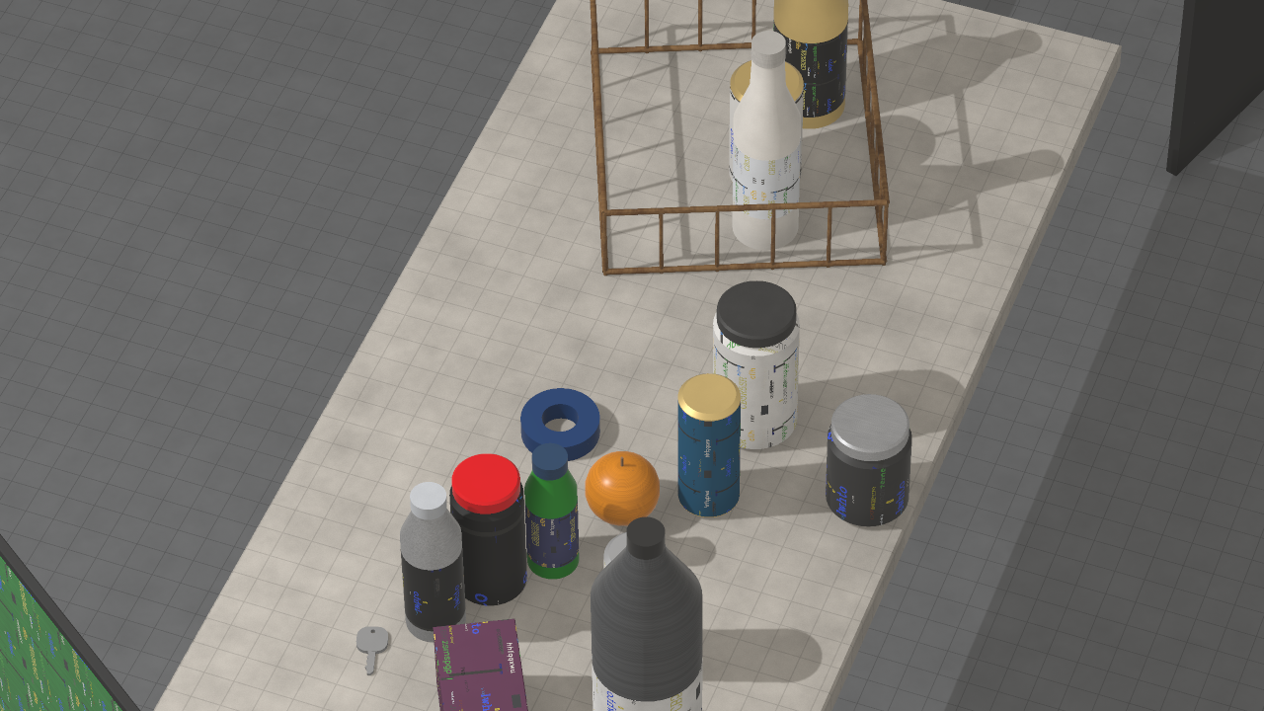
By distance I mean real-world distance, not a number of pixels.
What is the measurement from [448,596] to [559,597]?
115 millimetres

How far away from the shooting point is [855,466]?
13.134 ft

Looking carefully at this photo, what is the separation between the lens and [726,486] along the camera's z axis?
4.044 meters

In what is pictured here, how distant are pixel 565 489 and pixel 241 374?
1.329 meters

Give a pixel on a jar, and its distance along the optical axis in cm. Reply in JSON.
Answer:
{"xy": [490, 527], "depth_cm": 392.7}

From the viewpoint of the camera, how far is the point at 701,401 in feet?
13.070

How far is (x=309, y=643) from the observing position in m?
3.984

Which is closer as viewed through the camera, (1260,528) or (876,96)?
(876,96)

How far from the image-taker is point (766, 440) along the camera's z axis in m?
4.111

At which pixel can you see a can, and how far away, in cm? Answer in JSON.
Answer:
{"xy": [709, 444], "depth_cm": 399.8}

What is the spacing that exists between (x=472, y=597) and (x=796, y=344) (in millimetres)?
352

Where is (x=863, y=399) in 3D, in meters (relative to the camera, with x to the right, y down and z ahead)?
(0.197, 0.037, 4.028)

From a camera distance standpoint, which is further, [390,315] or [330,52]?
[330,52]

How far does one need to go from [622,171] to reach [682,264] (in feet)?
0.425

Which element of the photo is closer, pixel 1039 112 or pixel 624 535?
pixel 624 535

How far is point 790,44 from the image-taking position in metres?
4.316

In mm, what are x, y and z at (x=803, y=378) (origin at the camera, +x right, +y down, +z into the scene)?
(151, 20, 4180)

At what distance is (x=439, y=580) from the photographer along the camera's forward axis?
3.924 meters

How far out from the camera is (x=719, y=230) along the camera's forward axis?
4230 millimetres
